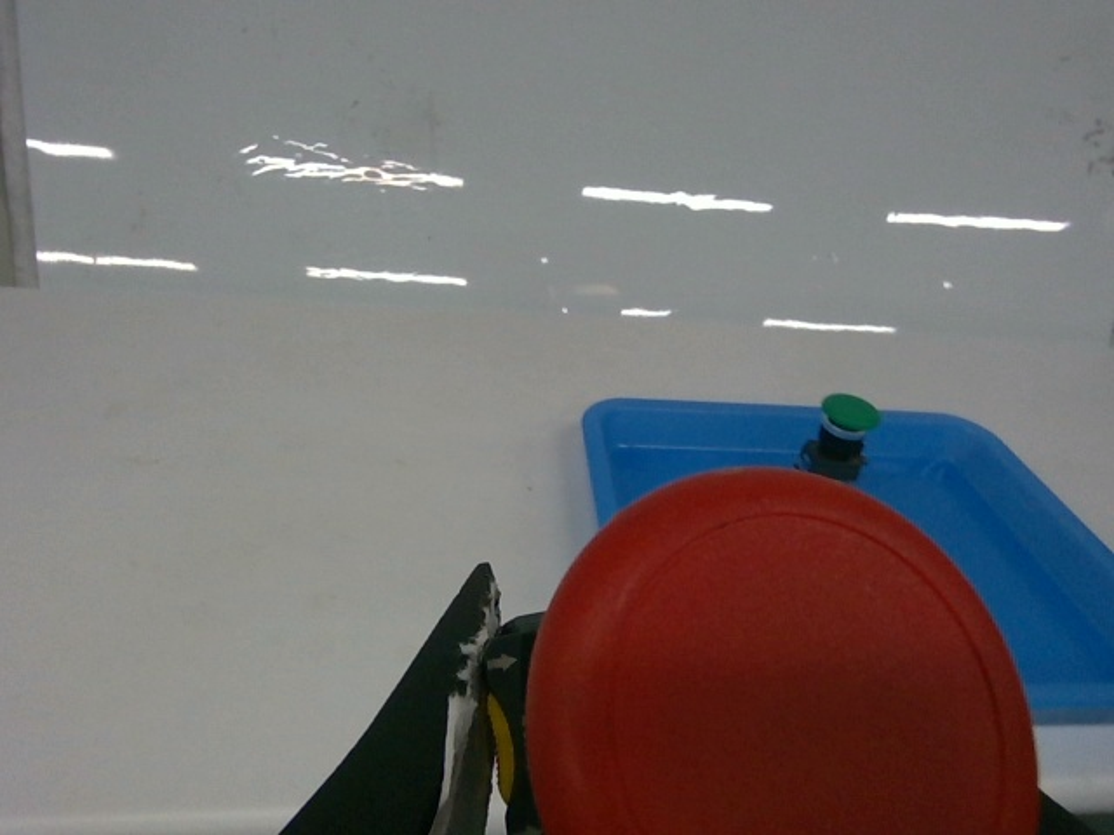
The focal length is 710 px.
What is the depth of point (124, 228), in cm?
65.9
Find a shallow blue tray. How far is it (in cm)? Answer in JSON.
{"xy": [697, 435], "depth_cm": 53.5}
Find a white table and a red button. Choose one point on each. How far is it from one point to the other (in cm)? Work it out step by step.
White table: at (261, 521), depth: about 43.9 cm
Red button: at (782, 661), depth: about 5.8 cm
Gap across the image: about 21.6 cm
Depth gap = 43.9 - 5.8 = 38.1 cm
Distance = sqrt(gap across the image^2 + depth gap^2) = sqrt(21.6^2 + 38.1^2) = 43.8 cm
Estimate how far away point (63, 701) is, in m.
0.331
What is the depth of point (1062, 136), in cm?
76.1
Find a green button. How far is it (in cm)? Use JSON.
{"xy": [848, 420], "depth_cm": 45.8}
